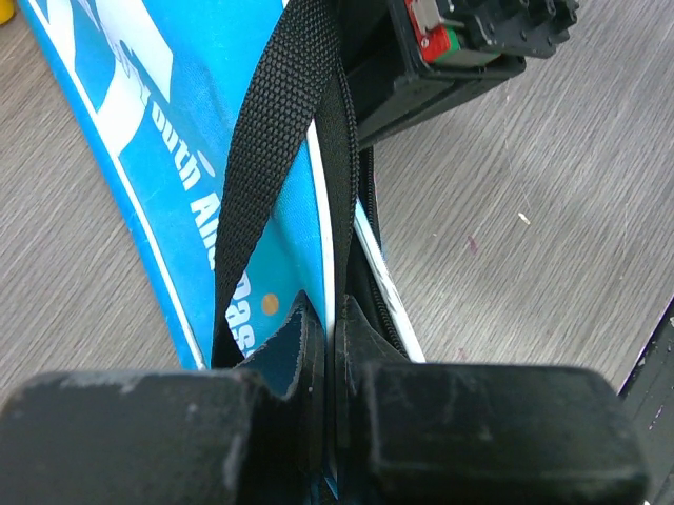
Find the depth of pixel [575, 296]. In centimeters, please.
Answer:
~23.4 cm.
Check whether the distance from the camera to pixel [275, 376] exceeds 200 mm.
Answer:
No.
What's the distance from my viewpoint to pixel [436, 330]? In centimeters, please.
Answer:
~22.8 cm.
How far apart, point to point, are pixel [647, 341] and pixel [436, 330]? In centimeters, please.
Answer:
~12.1 cm.
